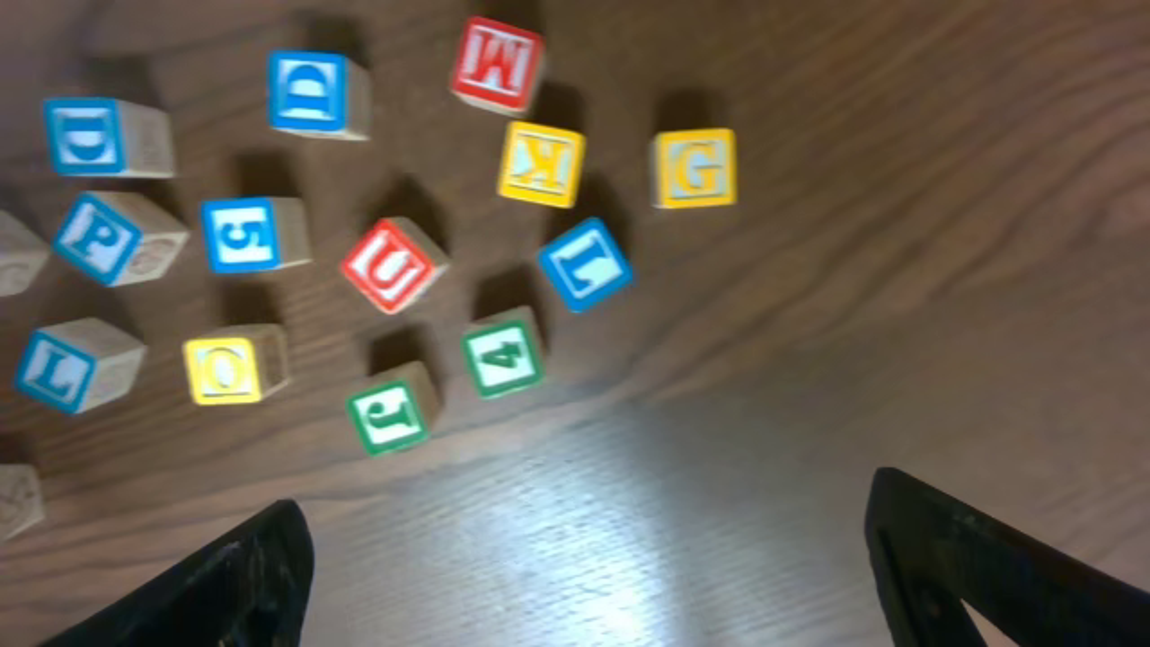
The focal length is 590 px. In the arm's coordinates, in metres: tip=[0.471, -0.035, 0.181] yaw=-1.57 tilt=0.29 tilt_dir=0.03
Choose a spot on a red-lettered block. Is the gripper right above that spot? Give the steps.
Red-lettered block: pixel (398, 261)
Spot straight below the gripper: (575, 338)
Error right in the picture ≈ -0.075 m
Error up in the picture ≈ 0.038 m
Picture right, in the arm's axes = (cos(yaw), sin(yaw)) = (cos(-1.57), sin(-1.57)) = (0.001, -1.000)
Picture up, in the arm's axes = (-sin(yaw), cos(yaw)) = (1.000, 0.001)
Move = error right * picture right + error up * picture up = -0.075 * (0.001, -1.000) + 0.038 * (1.000, 0.001) = (0.038, 0.075) m
New position = tip + move = (0.471, -0.035) + (0.038, 0.075) = (0.509, 0.040) m
Distance to move = sqrt(0.038^2 + 0.075^2) = 0.084 m
Lined up (within 0.02 m)? 0.084 >= 0.02, so no
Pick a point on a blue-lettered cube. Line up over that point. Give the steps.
Blue-lettered cube: pixel (110, 135)
Spot straight below the gripper: (575, 338)
Error right in the picture ≈ -0.192 m
Error up in the picture ≈ 0.090 m
Picture right, in the arm's axes = (cos(yaw), sin(yaw)) = (cos(-1.57), sin(-1.57)) = (0.001, -1.000)
Picture up, in the arm's axes = (-sin(yaw), cos(yaw)) = (1.000, 0.001)
Move = error right * picture right + error up * picture up = -0.192 * (0.001, -1.000) + 0.090 * (1.000, 0.001) = (0.090, 0.192) m
New position = tip + move = (0.471, -0.035) + (0.090, 0.192) = (0.561, 0.157) m
Distance to move = sqrt(0.090^2 + 0.192^2) = 0.212 m
Lined up before the move (within 0.02 m)? 0.212 >= 0.02, so no
